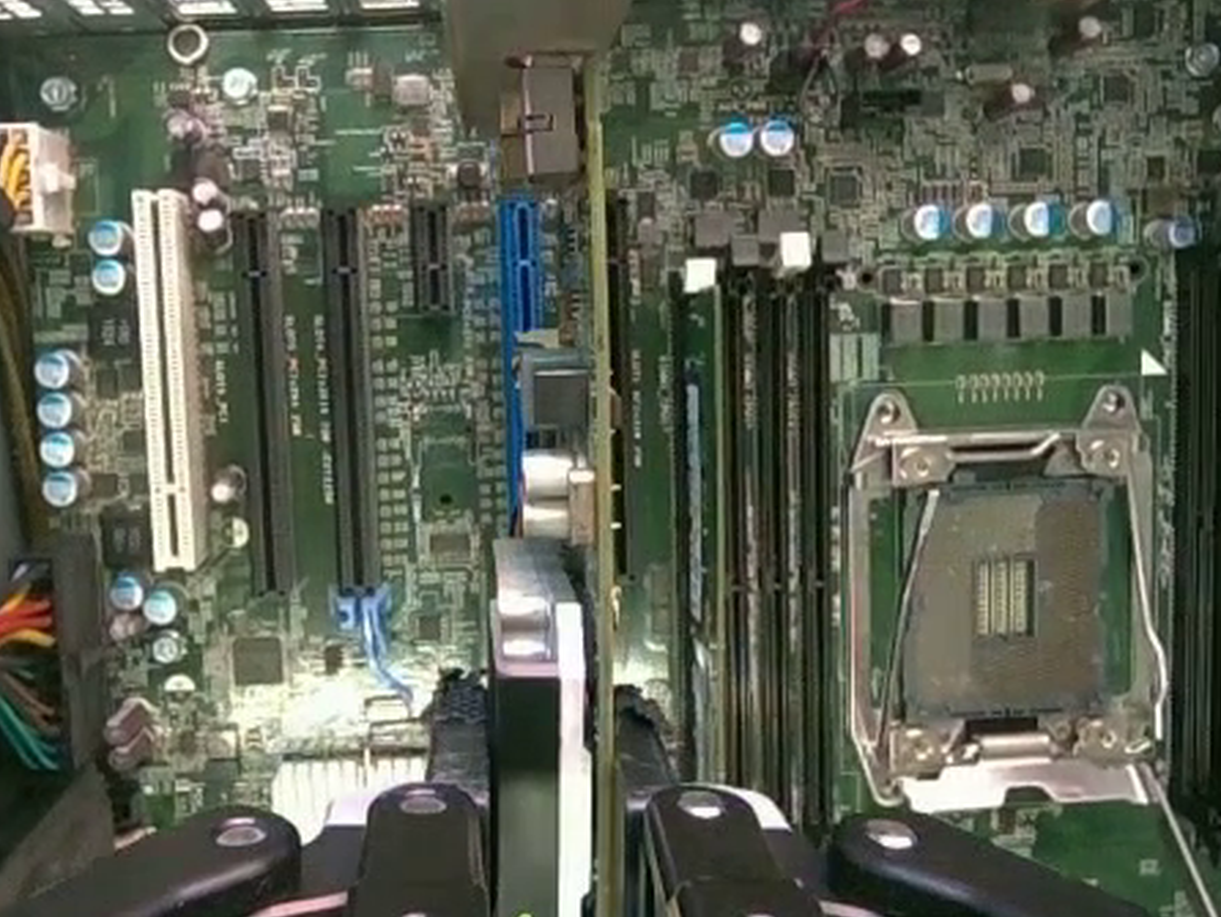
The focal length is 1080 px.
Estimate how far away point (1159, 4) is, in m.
0.255
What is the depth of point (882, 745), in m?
0.263
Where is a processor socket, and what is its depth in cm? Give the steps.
Pixel: (997, 595)
Opposite edges: (1000, 431), (1009, 797)
Apparent size = √((1009 - 1000)² + (797 - 431)²) = 366 px
Physical size ≈ 8.8 cm
Distance from the camera = focal length × physical size / apparent size = 1080 × 8.8 / 366 = 26.0 cm
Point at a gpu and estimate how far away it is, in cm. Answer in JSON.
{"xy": [540, 663], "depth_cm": 13.2}
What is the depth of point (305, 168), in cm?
25.2
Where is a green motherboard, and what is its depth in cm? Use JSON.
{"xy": [299, 132], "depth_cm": 25.1}
